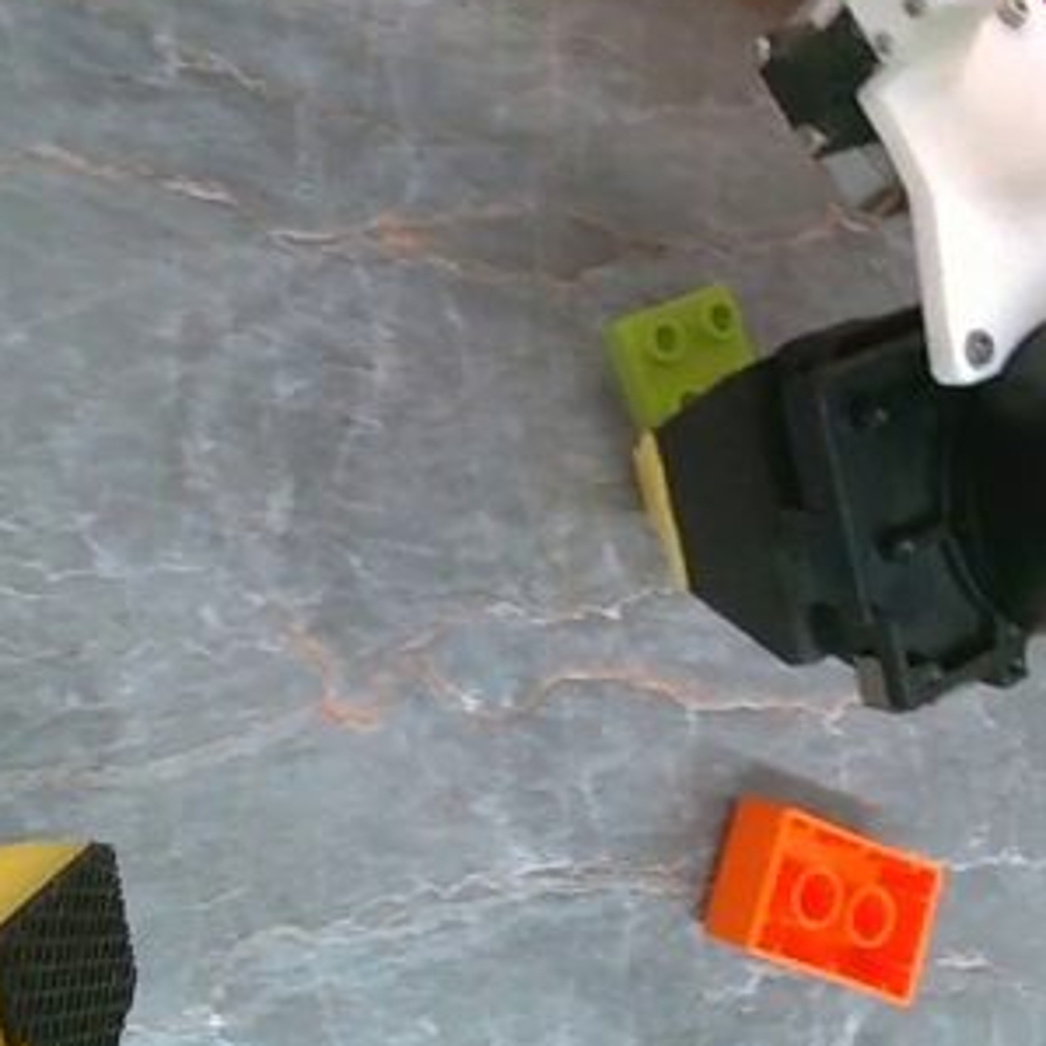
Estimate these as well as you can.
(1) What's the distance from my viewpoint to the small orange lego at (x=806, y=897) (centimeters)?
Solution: around 31 centimeters
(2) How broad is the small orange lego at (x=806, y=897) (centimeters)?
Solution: around 3 centimeters
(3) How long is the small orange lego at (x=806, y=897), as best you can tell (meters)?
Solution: around 0.05 meters
